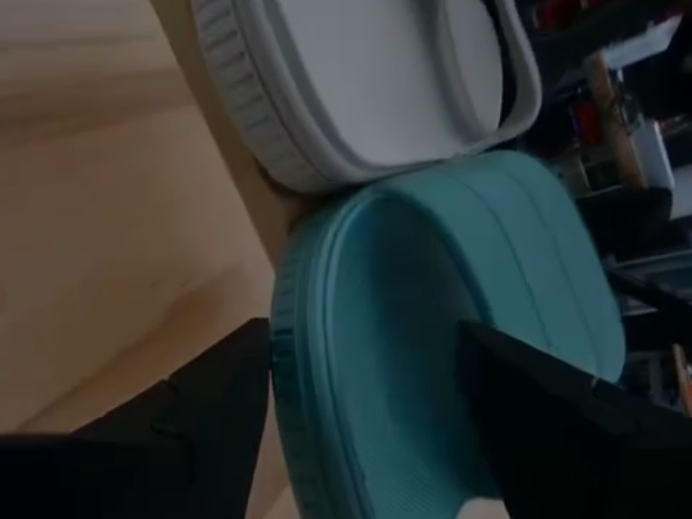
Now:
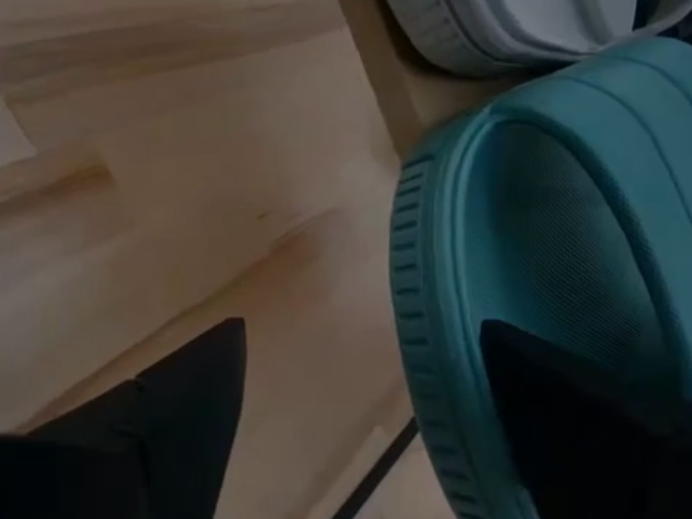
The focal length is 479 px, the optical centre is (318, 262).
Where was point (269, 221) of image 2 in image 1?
[161, 289]
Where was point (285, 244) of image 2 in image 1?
[179, 310]
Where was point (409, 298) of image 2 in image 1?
moved
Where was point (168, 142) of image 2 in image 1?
[45, 215]
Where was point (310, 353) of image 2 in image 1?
hidden
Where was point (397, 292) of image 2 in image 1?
moved
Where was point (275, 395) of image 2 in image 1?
hidden
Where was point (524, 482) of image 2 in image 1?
on the gripper
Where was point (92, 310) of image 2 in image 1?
out of view
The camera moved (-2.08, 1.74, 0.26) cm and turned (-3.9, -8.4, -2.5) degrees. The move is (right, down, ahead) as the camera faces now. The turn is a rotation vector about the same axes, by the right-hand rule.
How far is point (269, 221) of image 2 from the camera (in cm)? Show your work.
Same point in image 1: (161, 289)
Lens distortion: small
Corrected for the turn = (161, 289) rotated by (3.9, 8.4, 2.5) degrees = (236, 251)
Disparity in x = 236 - 269 = -33 px
Pixels from centre = 236 - 318 = -82 px
Depth = (focal length · move right - pixels from centre · move ahead) / disparity = (479 · (-2.08) - (-82) · 0.26) / (-33) = (-996.32 - (-21.32)) / (-33) = -975 / (-33) = 29.5 cm
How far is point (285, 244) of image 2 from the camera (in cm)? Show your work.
Same point in image 1: (179, 310)
Lens distortion: small
Corrected for the turn = (179, 310) rotated by (3.9, 8.4, 2.5) degrees = (252, 272)
Disparity in x = 252 - 285 = -33 px
Pixels from centre = 252 - 318 = -66 px
Depth = (focal length · move right - pixels from centre · move ahead) / disparity = (479 · (-2.08) - (-66) · 0.26) / (-33) = (-996.32 - (-17.16)) / (-33) = -979.16 / (-33) = 29.7 cm
